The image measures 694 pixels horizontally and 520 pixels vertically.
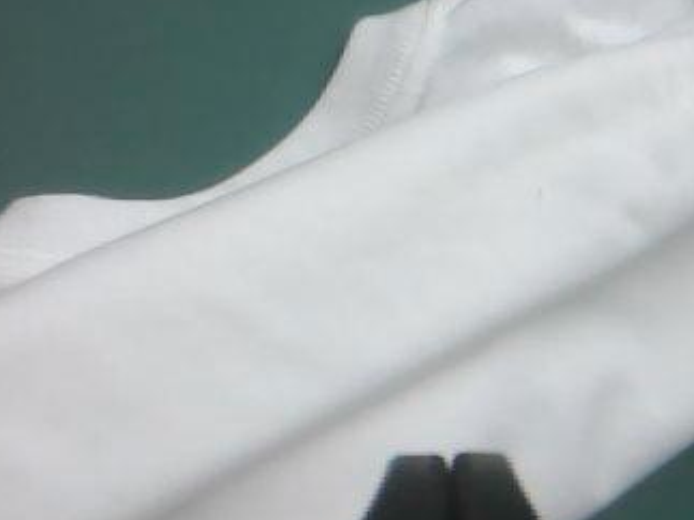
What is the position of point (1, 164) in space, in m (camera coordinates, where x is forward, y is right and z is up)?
(0.283, -0.088, 0.025)

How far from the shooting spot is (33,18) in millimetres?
297

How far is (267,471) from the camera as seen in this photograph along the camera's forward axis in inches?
10.48

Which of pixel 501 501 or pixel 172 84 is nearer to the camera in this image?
pixel 501 501

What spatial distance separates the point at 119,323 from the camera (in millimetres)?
253

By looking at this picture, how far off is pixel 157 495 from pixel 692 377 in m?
0.146

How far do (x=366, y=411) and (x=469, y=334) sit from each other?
33 millimetres

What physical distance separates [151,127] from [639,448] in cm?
15.8

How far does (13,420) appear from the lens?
24.7 cm

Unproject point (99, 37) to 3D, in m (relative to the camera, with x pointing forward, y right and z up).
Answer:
(0.299, -0.067, 0.061)

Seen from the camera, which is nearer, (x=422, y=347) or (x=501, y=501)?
(x=501, y=501)

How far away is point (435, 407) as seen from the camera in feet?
0.898

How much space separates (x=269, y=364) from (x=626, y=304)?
0.337 feet

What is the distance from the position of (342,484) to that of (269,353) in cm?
4.0

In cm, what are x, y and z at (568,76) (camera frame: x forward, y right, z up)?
(28.1, 5.9, 5.0)

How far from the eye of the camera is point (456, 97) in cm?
30.2

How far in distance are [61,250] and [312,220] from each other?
0.064 metres

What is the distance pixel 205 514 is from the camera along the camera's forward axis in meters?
0.262

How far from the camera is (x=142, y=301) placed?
25.5 cm

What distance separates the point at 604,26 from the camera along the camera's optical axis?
31.5 cm
